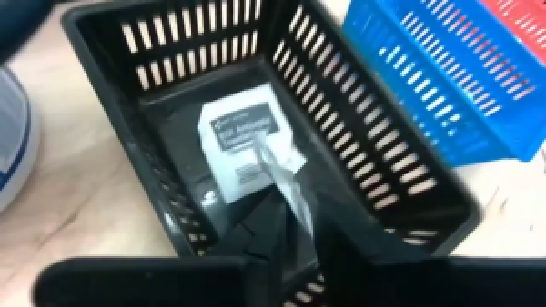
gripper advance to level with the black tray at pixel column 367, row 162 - 5.4 centimeters
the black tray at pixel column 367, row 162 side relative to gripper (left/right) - Right
